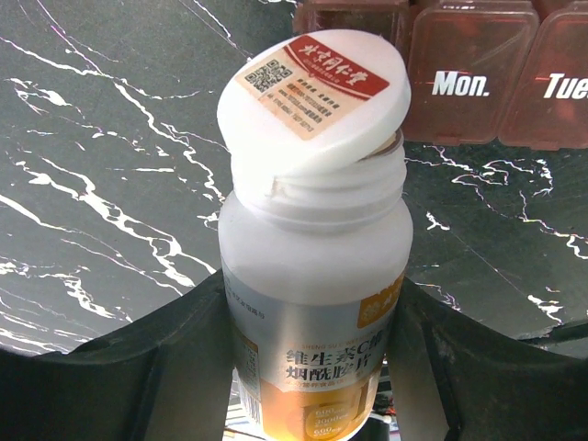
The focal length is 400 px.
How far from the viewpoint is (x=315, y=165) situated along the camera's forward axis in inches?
2.78

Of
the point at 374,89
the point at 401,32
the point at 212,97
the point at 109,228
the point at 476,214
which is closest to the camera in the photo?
the point at 374,89

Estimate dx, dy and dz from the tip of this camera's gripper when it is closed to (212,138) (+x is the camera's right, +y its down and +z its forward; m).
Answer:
(-0.038, -0.051, 0.009)

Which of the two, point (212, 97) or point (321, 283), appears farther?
point (212, 97)

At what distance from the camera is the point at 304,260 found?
0.083m

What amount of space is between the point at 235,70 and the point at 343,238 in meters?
0.080

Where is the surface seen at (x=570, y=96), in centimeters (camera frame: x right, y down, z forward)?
(7.1, -3.2, 9.8)

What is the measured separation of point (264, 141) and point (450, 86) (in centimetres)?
5.7

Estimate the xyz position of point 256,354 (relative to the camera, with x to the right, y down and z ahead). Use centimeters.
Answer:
(-1.0, 3.5, 10.5)

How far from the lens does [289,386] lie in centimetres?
10.6

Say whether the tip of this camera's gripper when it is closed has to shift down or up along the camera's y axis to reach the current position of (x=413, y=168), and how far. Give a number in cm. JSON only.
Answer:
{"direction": "up", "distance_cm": 4.0}

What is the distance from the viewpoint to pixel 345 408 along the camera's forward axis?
0.115 m

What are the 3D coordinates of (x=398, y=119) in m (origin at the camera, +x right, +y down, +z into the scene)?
(0.019, -0.019, 0.073)

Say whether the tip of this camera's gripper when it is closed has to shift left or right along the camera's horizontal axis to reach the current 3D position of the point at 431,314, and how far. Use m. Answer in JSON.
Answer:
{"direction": "right", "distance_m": 0.026}

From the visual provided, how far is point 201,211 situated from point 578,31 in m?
0.161

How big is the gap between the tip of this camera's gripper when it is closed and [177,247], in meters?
0.105

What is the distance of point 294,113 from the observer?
0.247 feet

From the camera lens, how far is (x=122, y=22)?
0.126 meters

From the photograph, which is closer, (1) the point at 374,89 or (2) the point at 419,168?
(1) the point at 374,89

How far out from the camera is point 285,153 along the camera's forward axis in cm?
7.1

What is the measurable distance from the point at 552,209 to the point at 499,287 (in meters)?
0.067

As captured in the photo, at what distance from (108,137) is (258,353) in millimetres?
114

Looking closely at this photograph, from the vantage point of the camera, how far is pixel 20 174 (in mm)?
194

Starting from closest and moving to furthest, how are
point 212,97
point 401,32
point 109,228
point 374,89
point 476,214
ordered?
point 374,89, point 401,32, point 212,97, point 476,214, point 109,228

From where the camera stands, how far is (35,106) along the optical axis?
0.159 meters

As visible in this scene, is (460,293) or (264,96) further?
(460,293)

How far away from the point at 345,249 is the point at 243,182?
0.025 metres
